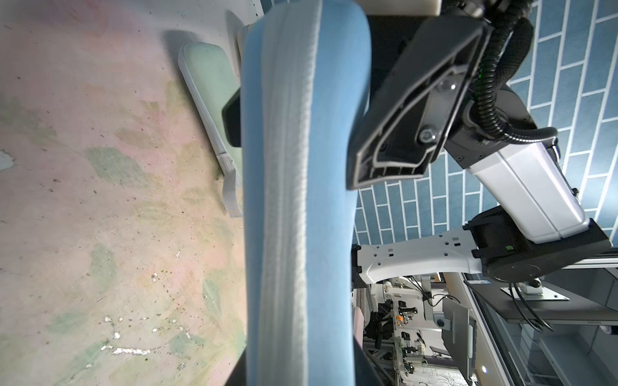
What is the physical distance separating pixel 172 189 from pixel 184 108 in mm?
100

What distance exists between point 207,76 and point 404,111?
268mm

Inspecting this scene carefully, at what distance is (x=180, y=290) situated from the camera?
23.7 cm

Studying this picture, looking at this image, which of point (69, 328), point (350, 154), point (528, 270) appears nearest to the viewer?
point (350, 154)

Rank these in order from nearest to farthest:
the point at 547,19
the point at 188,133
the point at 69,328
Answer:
the point at 69,328, the point at 188,133, the point at 547,19

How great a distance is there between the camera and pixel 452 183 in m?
0.61

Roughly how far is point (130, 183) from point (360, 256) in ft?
1.28

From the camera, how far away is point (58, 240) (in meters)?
0.16

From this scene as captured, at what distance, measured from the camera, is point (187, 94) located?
0.28 meters

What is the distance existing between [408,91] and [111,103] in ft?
0.82

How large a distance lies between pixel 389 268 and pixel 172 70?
442 mm

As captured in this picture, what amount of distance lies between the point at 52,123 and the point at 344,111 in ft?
0.73

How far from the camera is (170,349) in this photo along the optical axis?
0.721ft

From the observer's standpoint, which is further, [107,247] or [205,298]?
[205,298]

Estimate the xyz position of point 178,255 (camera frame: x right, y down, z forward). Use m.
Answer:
(-0.136, 0.050, 0.239)

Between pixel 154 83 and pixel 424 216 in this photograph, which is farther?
pixel 424 216

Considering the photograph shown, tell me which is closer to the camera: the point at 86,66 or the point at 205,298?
the point at 86,66

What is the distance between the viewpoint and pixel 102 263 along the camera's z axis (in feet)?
0.58

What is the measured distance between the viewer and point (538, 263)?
0.29 metres

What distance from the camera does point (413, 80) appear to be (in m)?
0.07

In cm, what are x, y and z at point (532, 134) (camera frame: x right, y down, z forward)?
(19.1, -5.6, 18.0)

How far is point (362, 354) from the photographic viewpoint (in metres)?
0.06

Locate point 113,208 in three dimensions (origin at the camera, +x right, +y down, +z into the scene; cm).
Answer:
(-16.4, 0.1, 18.9)
